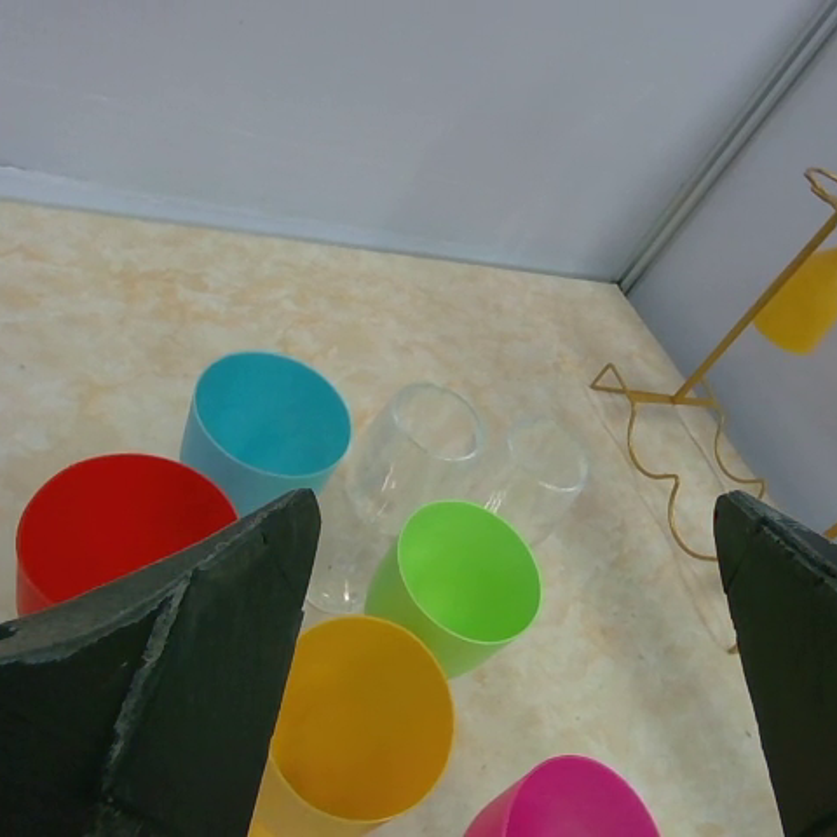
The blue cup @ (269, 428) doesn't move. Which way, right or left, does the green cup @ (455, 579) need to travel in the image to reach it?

left

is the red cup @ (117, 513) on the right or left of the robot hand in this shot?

left

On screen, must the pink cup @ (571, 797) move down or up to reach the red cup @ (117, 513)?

up

